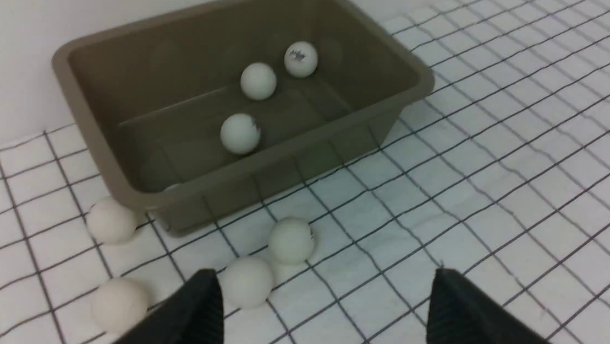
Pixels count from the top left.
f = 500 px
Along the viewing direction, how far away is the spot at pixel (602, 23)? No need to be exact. 75 centimeters or so.
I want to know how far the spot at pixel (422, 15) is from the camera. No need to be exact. About 72 centimeters from the camera.
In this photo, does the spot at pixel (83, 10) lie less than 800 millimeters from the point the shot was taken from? Yes.
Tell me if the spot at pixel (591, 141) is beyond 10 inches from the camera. Yes.
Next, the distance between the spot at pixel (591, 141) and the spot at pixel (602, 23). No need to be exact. My estimate is 29 centimeters.
